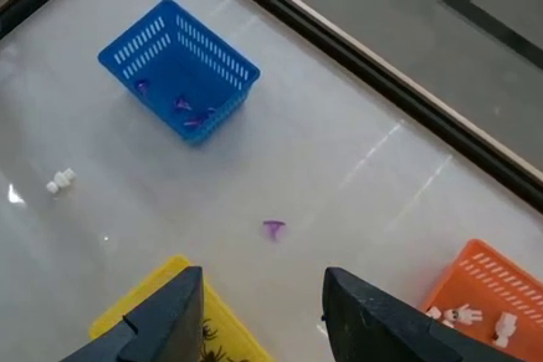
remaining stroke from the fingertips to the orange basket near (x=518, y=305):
26 centimeters
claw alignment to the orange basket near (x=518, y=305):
28 centimeters right; 17 centimeters down
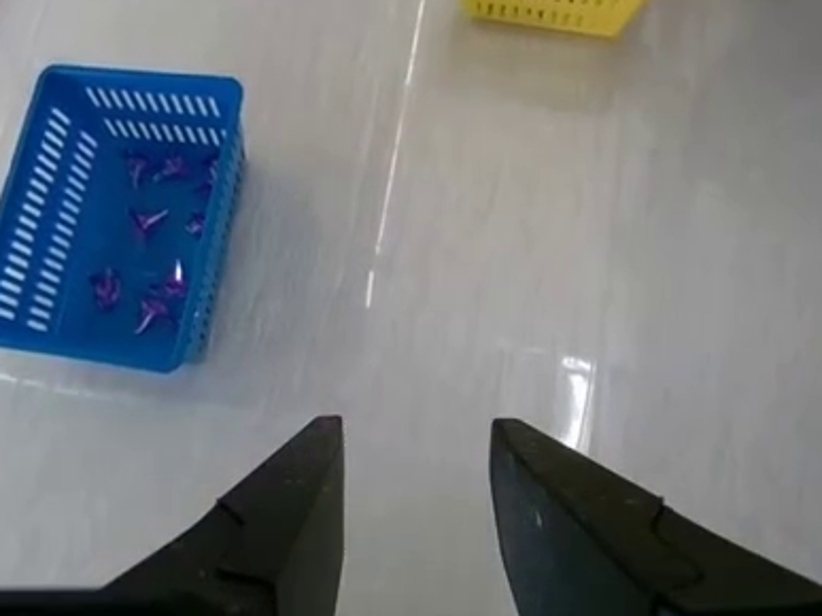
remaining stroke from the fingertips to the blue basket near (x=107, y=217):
30 centimeters
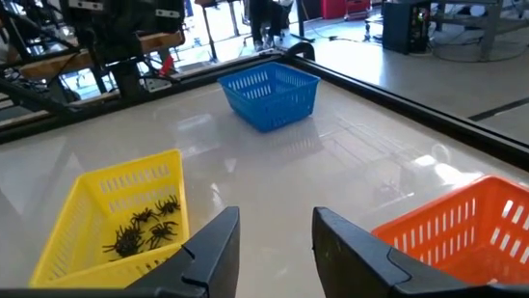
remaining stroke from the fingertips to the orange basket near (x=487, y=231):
11 centimeters
